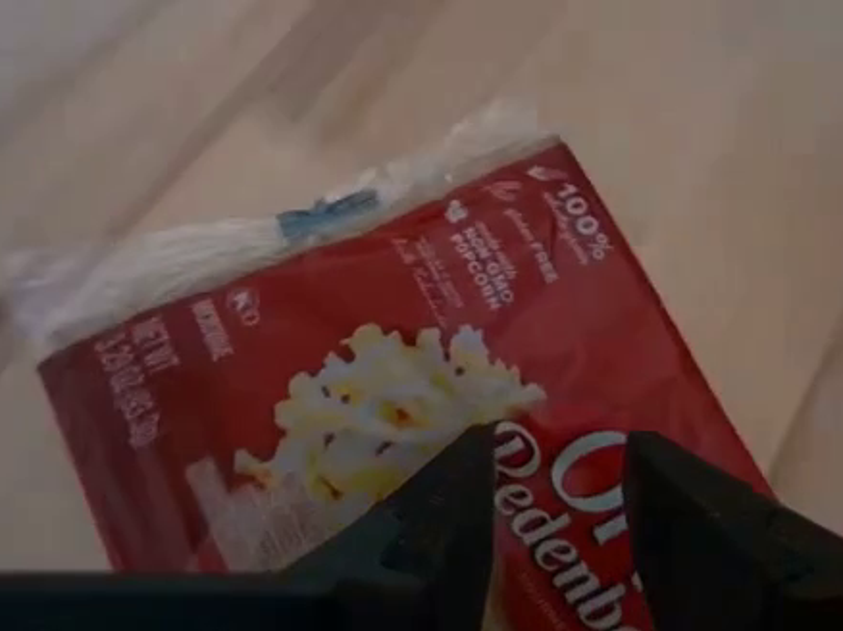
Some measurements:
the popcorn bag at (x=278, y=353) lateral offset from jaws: 4.7 cm left
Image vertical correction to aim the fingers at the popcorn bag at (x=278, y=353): up
